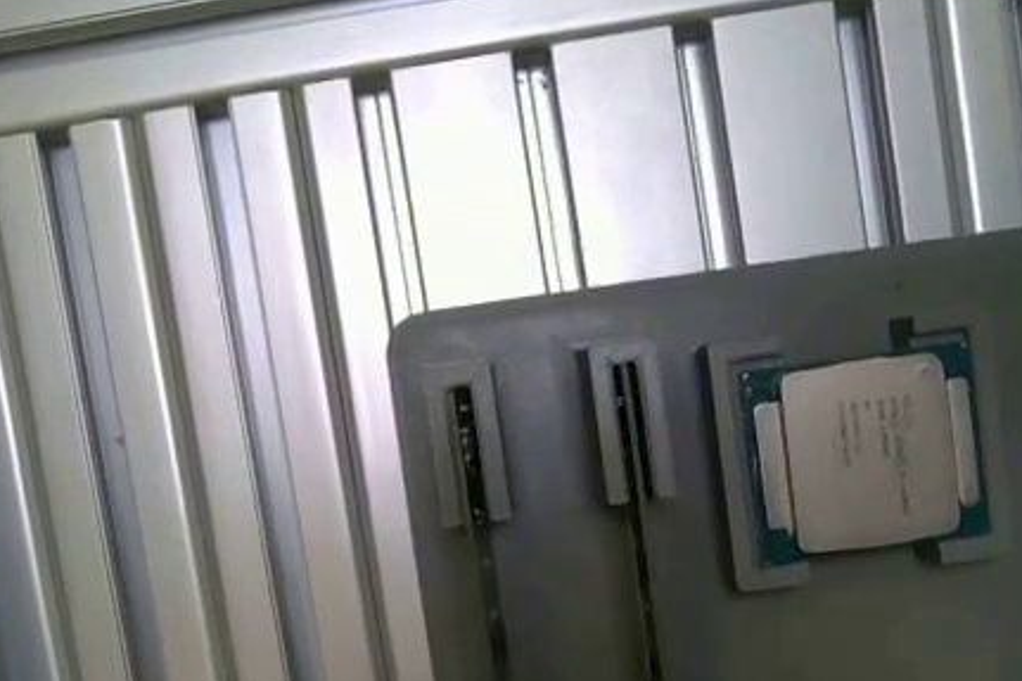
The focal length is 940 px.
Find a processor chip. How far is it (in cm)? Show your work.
Position in the image: (864, 421)
Opposite edges: (861, 361), (880, 543)
Size in pixels = √((880 − 861)² + (543 − 361)²) = 183 px
Real size ≈ 4.2 cm
Depth = focal length × real size / size in pixels = 940 × 4.2 / 183 = 21.6 cm
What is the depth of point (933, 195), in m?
0.229
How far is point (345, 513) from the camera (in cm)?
23.4
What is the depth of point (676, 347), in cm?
22.4
